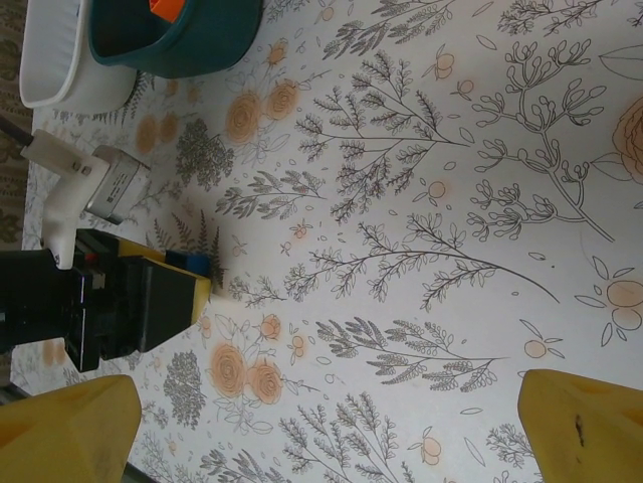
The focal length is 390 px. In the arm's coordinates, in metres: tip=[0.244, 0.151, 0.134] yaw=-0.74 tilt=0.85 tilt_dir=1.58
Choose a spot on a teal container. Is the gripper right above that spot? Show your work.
Teal container: at (213, 32)
Going straight down, the gripper lands at: (482, 341)
Gap right in the image ~ -0.153 m
Gap up in the image ~ 0.208 m
Image right, in the arm's axes = (cos(yaw), sin(yaw)) = (cos(-0.74), sin(-0.74)) = (0.738, -0.674)
Image up, in the arm's axes = (-sin(yaw), cos(yaw)) = (0.674, 0.738)
Move = gap right * image right + gap up * image up = -0.153 * (0.738, -0.674) + 0.208 * (0.674, 0.738) = (0.027, 0.257) m
Target = tip + move = (0.244, 0.151) + (0.027, 0.257) = (0.271, 0.408) m
Length of the move = sqrt(0.027**2 + 0.257**2) = 0.258 m
Lined up (within 0.02 m)? 0.258 >= 0.02, so no
